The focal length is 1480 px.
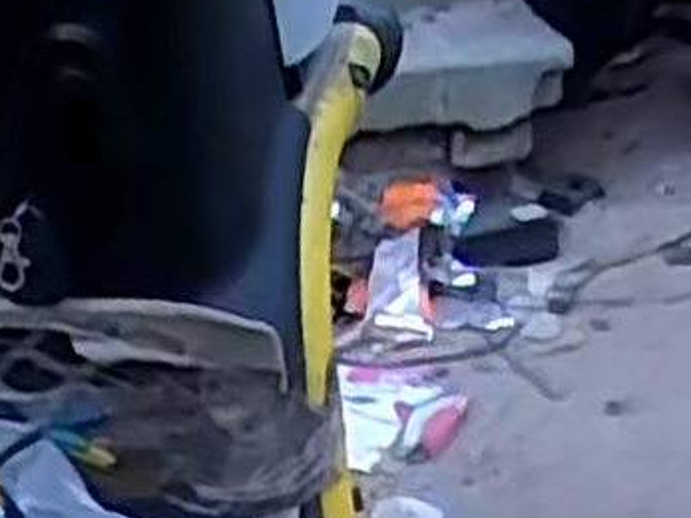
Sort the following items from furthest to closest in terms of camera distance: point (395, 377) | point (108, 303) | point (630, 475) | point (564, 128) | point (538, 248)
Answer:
point (564, 128), point (538, 248), point (395, 377), point (630, 475), point (108, 303)

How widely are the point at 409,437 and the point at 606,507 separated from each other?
0.223 m

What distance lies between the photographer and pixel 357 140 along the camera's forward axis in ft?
5.600

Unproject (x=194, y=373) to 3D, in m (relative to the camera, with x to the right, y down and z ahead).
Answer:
(-0.073, 0.055, 0.715)

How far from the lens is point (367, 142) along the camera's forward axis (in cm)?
172.2

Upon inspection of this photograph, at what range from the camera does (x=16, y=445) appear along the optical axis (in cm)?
72.2

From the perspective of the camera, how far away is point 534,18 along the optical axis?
71.91 inches

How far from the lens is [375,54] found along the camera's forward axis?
87.4cm

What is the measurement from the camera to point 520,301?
1713 millimetres

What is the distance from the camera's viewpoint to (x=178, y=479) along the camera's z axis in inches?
29.06

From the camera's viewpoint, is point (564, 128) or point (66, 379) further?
point (564, 128)

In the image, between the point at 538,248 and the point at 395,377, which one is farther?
the point at 538,248

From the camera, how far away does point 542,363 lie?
1.614 m

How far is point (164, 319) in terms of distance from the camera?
0.696 meters

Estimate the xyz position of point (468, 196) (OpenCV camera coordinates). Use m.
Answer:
(0.148, -0.075, 1.777)

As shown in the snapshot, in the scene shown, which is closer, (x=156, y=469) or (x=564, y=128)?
(x=156, y=469)

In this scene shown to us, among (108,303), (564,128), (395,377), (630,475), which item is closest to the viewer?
(108,303)

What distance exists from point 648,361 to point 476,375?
17.9cm

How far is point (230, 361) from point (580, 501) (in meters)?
0.729

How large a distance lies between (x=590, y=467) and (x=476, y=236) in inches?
15.93

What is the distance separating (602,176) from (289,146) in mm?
1295

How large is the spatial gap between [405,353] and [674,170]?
26.51 inches

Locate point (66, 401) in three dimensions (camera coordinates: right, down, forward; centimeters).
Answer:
(-13.9, 7.1, 73.4)
